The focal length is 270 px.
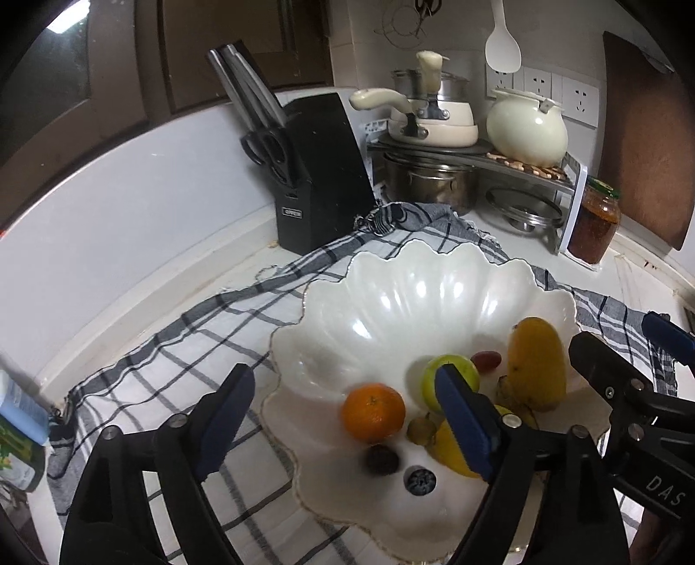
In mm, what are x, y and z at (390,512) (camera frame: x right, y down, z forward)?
(30, 142, 130)

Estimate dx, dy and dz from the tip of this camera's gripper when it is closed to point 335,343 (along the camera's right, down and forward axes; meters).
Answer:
(-0.008, 0.010, 0.112)

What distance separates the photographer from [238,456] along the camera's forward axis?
0.190 meters

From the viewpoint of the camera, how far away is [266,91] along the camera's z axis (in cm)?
22.0

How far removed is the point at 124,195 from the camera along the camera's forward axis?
23.8cm

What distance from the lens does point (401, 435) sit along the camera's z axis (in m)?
0.188

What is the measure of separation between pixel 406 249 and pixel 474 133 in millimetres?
317

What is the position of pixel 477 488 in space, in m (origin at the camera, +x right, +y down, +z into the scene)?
(0.099, 0.144, 0.142)

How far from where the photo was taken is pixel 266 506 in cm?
15.7

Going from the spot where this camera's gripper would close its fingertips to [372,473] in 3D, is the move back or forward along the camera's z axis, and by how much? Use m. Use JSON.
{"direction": "forward", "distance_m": 0.033}

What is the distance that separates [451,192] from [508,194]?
15.7cm

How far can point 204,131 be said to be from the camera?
284 millimetres

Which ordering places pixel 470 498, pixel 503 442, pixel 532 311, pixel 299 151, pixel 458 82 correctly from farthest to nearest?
1. pixel 458 82
2. pixel 299 151
3. pixel 532 311
4. pixel 470 498
5. pixel 503 442

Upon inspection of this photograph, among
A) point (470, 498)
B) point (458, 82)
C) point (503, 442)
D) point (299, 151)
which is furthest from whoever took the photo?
point (458, 82)

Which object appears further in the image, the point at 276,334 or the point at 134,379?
the point at 134,379

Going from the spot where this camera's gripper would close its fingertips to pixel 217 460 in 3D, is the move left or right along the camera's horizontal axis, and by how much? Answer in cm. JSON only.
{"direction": "left", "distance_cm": 4.0}

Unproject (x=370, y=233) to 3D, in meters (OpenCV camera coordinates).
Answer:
(0.042, -0.098, 0.417)

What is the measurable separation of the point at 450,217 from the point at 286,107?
31.7 cm

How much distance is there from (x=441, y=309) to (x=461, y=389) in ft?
0.663

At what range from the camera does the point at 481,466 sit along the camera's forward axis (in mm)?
60

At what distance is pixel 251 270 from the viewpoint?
39.4 centimetres

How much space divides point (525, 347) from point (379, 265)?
0.162m

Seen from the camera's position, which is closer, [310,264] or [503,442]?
[503,442]

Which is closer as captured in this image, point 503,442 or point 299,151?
point 503,442

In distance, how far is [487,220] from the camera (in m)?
0.460

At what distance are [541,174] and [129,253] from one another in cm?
61.9

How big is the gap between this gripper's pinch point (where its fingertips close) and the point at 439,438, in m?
0.093
